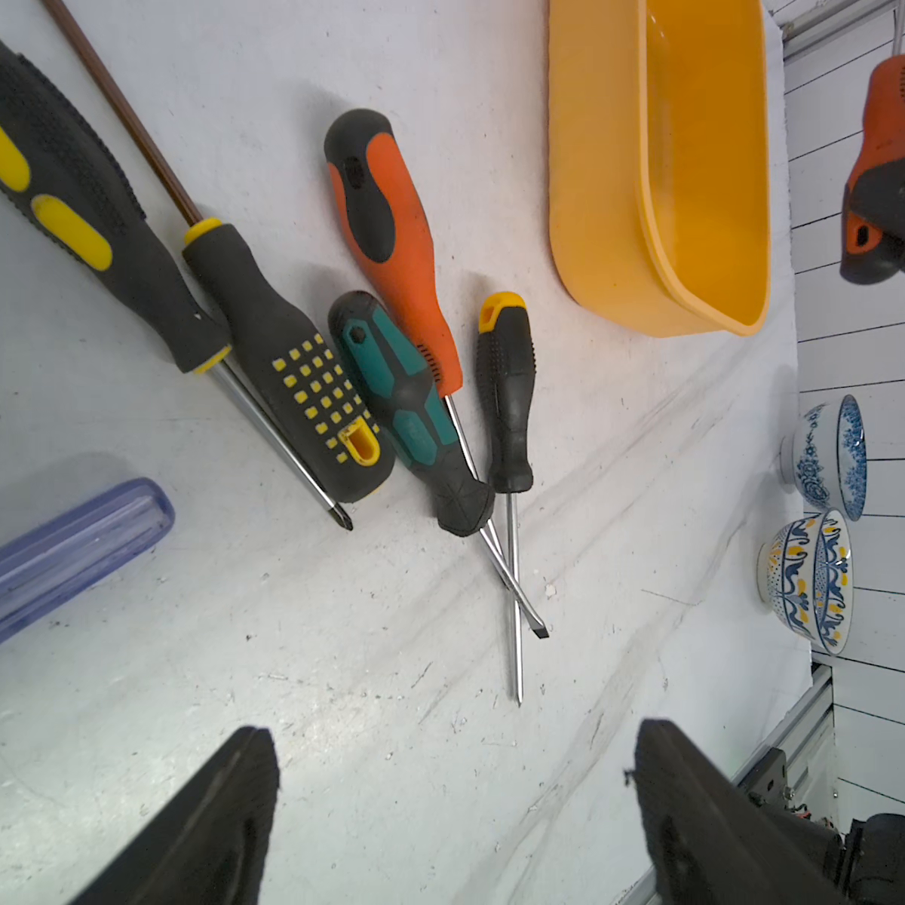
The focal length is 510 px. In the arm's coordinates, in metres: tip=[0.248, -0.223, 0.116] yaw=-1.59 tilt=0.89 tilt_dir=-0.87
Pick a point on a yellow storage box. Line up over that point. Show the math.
Yellow storage box: at (660, 108)
Where the gripper would land: (234, 632)
Offset right in the picture ≈ 0.299 m
Offset up in the picture ≈ 0.309 m
Picture right, in the arm's axes = (cos(yaw), sin(yaw)) = (cos(-1.59), sin(-1.59)) = (-0.019, -1.000)
Picture up, in the arm's axes = (-sin(yaw), cos(yaw)) = (1.000, -0.019)
Move = offset right * picture right + offset up * picture up = 0.299 * (-0.019, -1.000) + 0.309 * (1.000, -0.019) = (0.303, -0.305) m
New position = tip + move = (0.248, -0.223) + (0.303, -0.305) = (0.551, -0.528) m
Distance to move = sqrt(0.303^2 + (-0.305)^2) = 0.430 m
Lined up already (within 0.02 m)? 0.430 >= 0.02, so no
